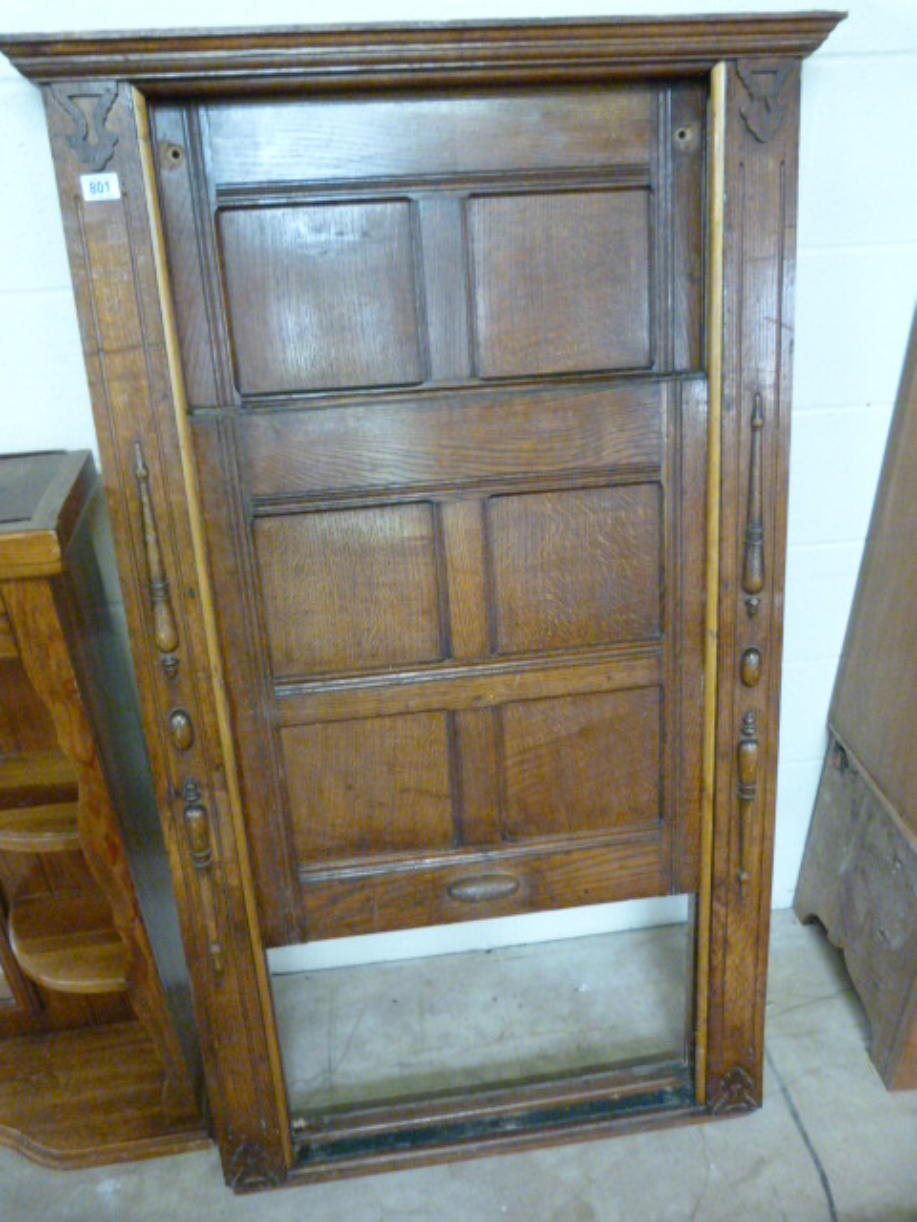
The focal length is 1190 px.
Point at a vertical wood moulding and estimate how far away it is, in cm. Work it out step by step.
Position in the image: (207, 610)
Edge pixels: (130, 90), (291, 1159)
Size in pixels = √((291 - 130)² + (1159 - 90)²) = 1081 px
Real size ≈ 161.1 cm
Distance from the camera = focal length · real size / size in pixels = 1190 · 161.1 / 1081 = 177.3 cm
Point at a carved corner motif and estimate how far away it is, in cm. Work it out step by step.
Position in the image: (83, 117)
Edge pixels: (83, 86), (98, 170)
Size in pixels = √((98 - 83)² + (170 - 86)²) = 85 px
Real size ≈ 11.5 cm
Distance from the camera = focal length · real size / size in pixels = 1190 · 11.5 / 85 = 161.0 cm
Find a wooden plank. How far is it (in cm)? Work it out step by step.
Position in the image: (430, 138)
Edge pixels: (213, 146), (652, 126)
Size in pixels = √((652 - 213)² + (146 - 126)²) = 439 px
Real size ≈ 63.3 cm
Distance from the camera = focal length · real size / size in pixels = 1190 · 63.3 / 439 = 171.6 cm
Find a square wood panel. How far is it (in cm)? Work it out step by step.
Position in the image: (321, 296)
Edge pixels: (220, 247), (417, 338)
Size in pixels = √((417 - 220)² + (338 - 247)²) = 217 px
Real size ≈ 32.0 cm
Distance from the camera = focal length · real size / size in pixels = 1190 · 32.0 / 217 = 175.5 cm
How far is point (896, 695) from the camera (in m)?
2.253
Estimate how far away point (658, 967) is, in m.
2.579
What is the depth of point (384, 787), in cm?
200.0
